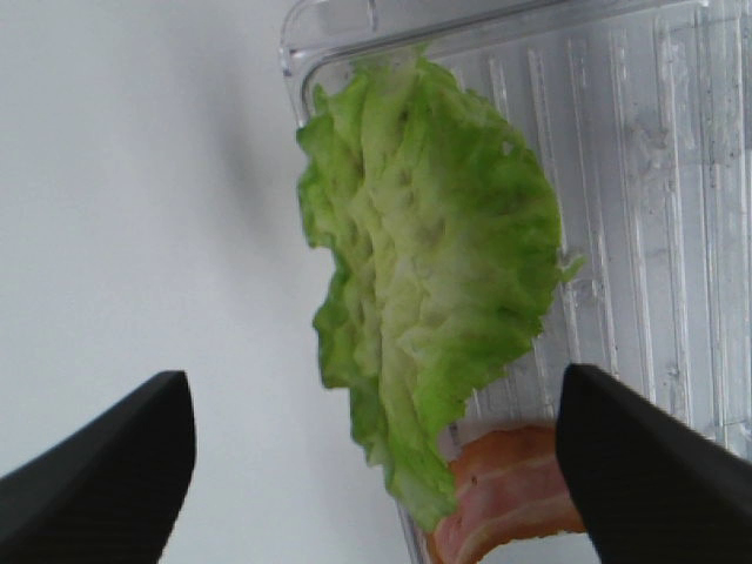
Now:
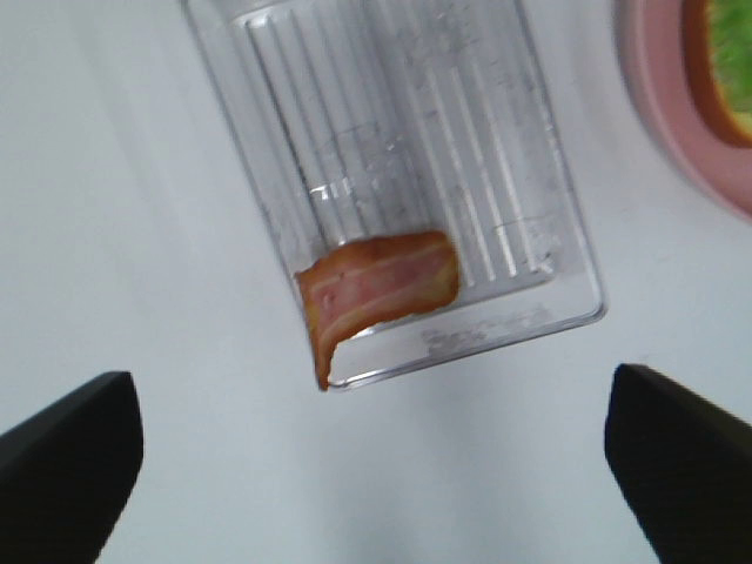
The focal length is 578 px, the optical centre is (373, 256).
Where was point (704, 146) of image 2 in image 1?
out of view
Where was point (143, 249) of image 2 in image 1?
hidden
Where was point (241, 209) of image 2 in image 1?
hidden
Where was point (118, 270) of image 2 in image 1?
hidden
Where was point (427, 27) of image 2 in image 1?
[684, 116]
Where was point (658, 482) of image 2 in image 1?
on the gripper
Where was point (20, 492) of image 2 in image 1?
on the gripper
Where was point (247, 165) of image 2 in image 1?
hidden
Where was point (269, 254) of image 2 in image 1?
hidden
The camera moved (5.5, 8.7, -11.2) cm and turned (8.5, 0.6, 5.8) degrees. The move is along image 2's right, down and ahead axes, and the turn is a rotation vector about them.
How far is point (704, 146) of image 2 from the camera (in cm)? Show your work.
Same point in image 1: out of view, so can't triangulate
Depth by eye ~ 27.4 cm
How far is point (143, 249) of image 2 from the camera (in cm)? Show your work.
Same point in image 1: hidden, so can't triangulate
Depth by eye ~ 29.6 cm
